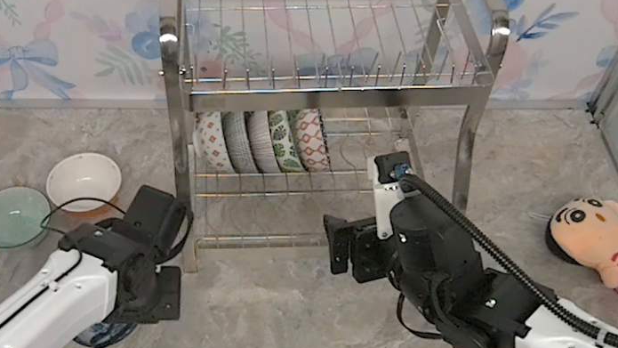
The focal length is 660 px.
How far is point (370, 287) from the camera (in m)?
0.99
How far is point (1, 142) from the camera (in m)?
1.18
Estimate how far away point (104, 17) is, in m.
1.13
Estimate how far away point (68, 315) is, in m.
0.55
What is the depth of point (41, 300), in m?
0.54
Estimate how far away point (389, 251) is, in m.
0.71
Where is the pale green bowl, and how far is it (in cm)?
(9, 214), 102.8 cm
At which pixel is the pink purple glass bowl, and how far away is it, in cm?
(263, 149), 102.3 cm
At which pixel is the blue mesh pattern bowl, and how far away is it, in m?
(312, 141), 1.024 m
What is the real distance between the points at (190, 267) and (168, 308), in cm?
21.0
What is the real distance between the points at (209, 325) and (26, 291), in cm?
44.3
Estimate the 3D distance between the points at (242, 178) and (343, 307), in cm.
26.1
